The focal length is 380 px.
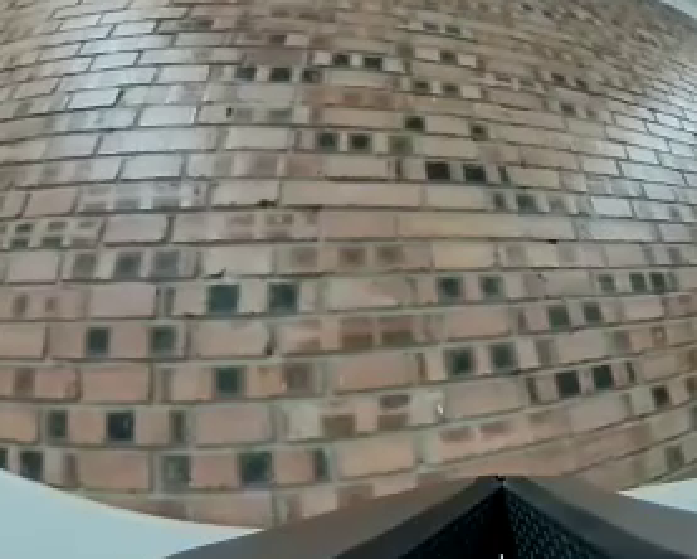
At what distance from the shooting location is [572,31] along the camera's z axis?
94.6cm

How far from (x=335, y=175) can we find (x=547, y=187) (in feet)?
1.39

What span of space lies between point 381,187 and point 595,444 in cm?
58.0

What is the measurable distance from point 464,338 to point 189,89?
71.9 centimetres

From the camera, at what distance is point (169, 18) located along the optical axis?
847mm

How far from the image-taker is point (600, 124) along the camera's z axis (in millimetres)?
778

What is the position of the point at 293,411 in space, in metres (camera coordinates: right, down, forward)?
(-0.082, 0.182, 0.536)

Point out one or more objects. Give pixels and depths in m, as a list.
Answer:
- brick wall (255,157): 0.690 m

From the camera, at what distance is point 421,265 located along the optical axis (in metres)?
0.62

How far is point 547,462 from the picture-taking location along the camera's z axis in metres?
0.50

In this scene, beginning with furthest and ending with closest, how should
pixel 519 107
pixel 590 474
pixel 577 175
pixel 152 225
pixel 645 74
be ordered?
pixel 645 74, pixel 519 107, pixel 577 175, pixel 152 225, pixel 590 474

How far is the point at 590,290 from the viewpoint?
0.60 meters

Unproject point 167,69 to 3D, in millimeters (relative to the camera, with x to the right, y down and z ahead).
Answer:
(-410, -433, 775)

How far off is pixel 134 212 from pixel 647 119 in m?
1.26

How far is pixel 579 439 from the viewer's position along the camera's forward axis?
20.00 inches

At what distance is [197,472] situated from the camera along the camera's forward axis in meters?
0.51

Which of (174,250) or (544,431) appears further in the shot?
(174,250)

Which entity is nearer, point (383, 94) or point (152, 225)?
point (152, 225)
